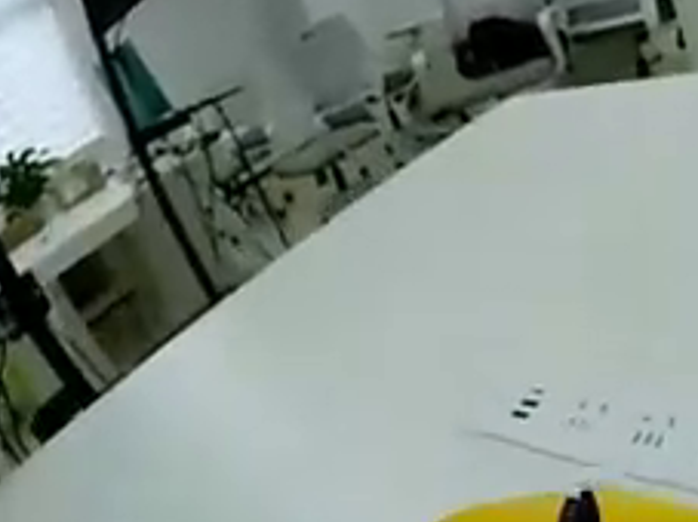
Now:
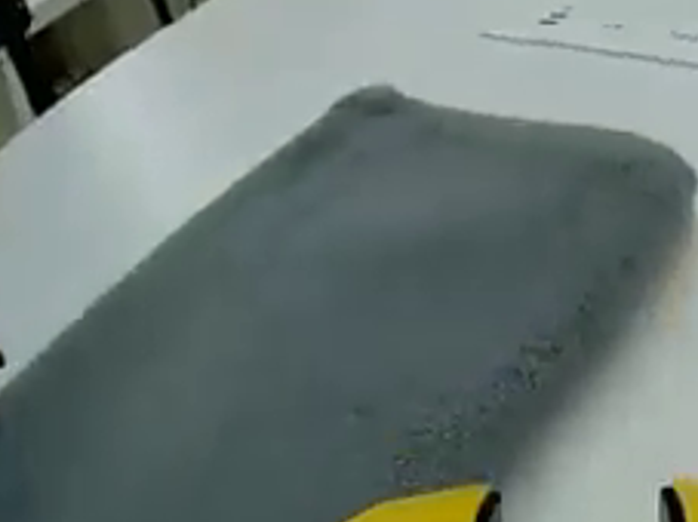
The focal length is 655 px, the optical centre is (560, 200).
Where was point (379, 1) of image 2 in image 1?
[368, 354]
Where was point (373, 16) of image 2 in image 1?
[362, 379]
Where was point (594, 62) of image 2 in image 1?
[562, 477]
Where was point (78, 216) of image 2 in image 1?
out of view
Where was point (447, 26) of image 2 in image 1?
[428, 406]
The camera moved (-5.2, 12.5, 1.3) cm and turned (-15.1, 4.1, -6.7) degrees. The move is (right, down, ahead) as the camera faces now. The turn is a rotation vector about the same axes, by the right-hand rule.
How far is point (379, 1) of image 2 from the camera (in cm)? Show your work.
Same point in image 1: (368, 354)
Lens distortion: too large to triangulate
Depth ≈ 47.4 cm
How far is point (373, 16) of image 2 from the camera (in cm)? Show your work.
Same point in image 1: (362, 379)
Lens distortion: too large to triangulate
Depth ≈ 44.9 cm
